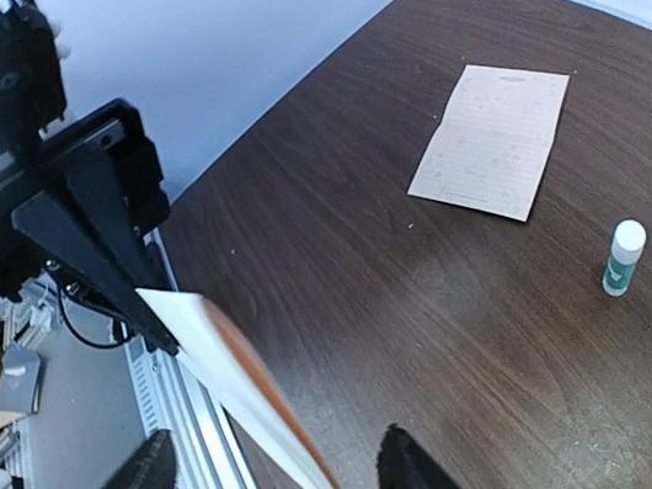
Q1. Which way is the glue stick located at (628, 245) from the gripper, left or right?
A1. The answer is right.

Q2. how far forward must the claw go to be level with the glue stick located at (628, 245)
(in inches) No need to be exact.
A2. Something like 5 inches.

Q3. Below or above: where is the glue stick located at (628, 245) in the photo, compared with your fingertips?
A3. In the photo, the glue stick located at (628, 245) is above the fingertips.

